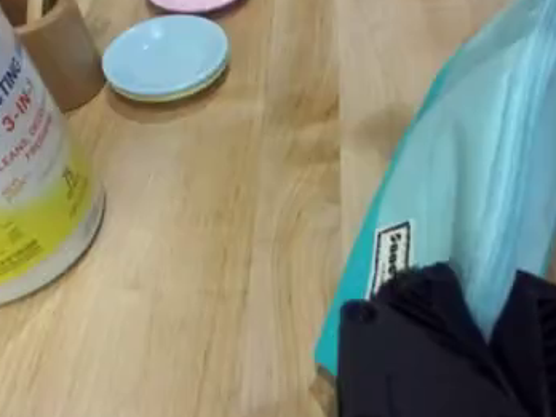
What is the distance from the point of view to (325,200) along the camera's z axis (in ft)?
1.02

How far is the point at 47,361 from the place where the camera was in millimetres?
273

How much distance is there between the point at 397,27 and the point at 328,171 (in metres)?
0.14

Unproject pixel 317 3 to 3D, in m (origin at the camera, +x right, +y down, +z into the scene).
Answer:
(0.029, -0.145, 0.420)

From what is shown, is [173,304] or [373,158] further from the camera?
[373,158]

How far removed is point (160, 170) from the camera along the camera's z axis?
33.8 centimetres

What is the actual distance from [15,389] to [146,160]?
13.9 cm

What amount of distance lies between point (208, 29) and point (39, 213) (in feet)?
0.59

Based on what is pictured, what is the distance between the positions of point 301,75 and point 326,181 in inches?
3.56

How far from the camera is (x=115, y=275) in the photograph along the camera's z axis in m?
0.30

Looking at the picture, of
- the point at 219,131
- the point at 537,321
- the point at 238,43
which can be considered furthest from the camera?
the point at 238,43

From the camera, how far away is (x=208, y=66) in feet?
1.22

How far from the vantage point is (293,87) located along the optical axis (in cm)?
36.8

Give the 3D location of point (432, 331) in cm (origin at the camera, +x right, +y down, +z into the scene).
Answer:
(3.6, 2.9, 13.1)

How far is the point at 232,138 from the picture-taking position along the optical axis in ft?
1.14

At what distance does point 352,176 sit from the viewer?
31.7 centimetres

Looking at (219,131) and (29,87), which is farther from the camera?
(219,131)

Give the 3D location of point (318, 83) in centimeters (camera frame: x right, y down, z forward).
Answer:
(2.6, -7.8, 36.7)

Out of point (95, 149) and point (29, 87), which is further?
point (95, 149)

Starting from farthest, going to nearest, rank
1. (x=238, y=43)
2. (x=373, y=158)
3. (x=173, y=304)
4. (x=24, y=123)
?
(x=238, y=43), (x=373, y=158), (x=173, y=304), (x=24, y=123)

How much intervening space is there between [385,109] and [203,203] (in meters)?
0.12

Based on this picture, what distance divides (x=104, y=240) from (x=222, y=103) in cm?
11.3

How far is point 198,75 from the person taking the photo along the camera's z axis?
1.198ft
